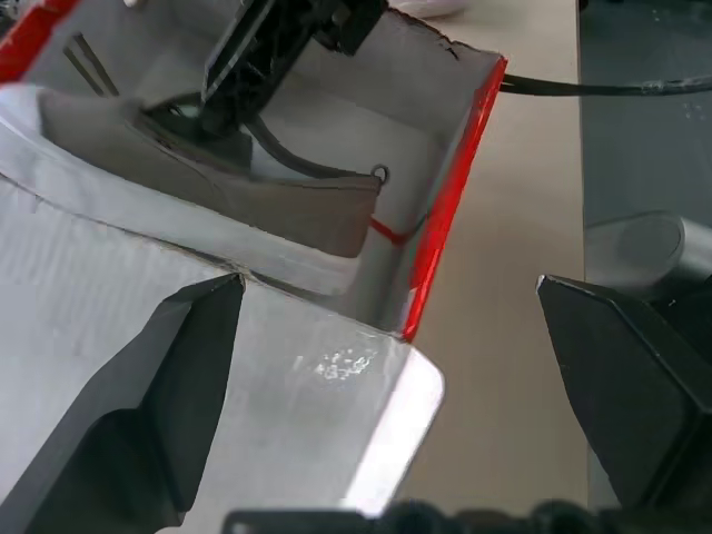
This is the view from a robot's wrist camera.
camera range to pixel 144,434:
62 millimeters
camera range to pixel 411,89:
252 millimeters
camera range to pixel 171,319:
74 millimeters
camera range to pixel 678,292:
360 millimeters
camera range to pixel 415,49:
224 millimeters
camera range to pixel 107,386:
63 millimeters
